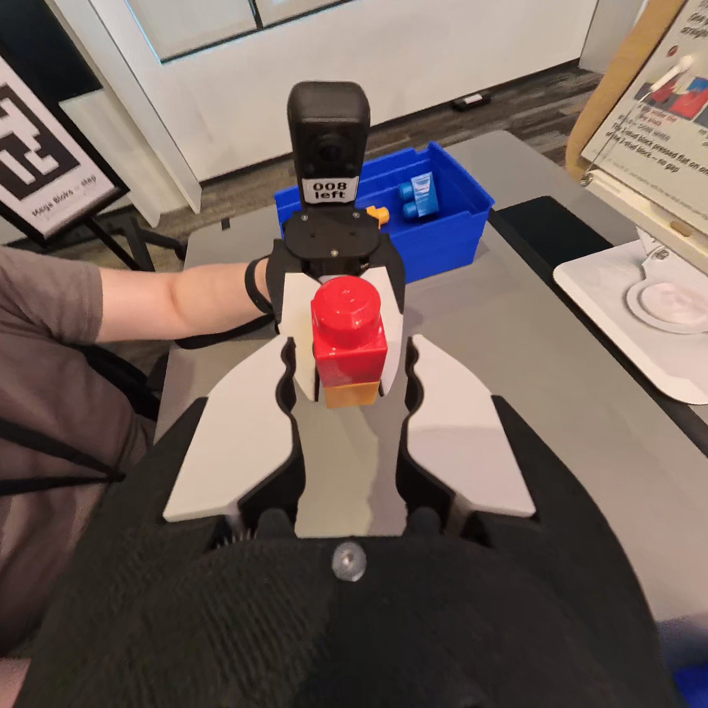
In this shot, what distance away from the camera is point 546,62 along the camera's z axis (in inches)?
96.04

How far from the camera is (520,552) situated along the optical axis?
0.055 meters

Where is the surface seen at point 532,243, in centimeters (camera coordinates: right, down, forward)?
(27.8, -17.1, 46.2)

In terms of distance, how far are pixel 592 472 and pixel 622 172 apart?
0.289m

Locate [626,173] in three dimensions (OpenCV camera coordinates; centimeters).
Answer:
(25.9, -17.2, 28.2)

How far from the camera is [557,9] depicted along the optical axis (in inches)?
86.73

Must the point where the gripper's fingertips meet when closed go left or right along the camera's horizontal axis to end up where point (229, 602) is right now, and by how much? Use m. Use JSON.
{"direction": "left", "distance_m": 0.018}

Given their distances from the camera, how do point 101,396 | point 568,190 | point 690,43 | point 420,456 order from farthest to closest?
point 568,190, point 101,396, point 690,43, point 420,456

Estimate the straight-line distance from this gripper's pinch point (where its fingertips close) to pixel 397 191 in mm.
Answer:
494

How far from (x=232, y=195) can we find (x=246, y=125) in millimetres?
522

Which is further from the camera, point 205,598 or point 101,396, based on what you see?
point 101,396

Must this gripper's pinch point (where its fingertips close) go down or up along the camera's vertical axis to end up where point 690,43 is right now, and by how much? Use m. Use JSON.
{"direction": "up", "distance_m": 0.242}

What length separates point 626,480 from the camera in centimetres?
27.5

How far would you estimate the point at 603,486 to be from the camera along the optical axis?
10.87 inches

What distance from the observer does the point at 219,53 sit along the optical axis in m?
1.983

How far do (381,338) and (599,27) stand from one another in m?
3.748

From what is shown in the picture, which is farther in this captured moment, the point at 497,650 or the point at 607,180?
the point at 607,180

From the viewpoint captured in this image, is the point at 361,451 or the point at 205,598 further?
the point at 361,451

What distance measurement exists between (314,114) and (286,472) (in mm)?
173

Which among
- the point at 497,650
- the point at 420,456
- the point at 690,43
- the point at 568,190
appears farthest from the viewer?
the point at 568,190

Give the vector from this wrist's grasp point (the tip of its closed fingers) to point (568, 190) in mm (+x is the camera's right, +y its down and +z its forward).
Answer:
(373, -276, 369)

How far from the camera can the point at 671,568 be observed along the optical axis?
0.782 ft

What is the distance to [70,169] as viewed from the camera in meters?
0.685

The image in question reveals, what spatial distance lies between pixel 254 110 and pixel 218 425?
2.941 m

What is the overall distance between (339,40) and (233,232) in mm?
2394

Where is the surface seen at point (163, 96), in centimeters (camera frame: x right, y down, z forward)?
(-132.9, -179.6, 206.8)

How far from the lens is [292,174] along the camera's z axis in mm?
2413
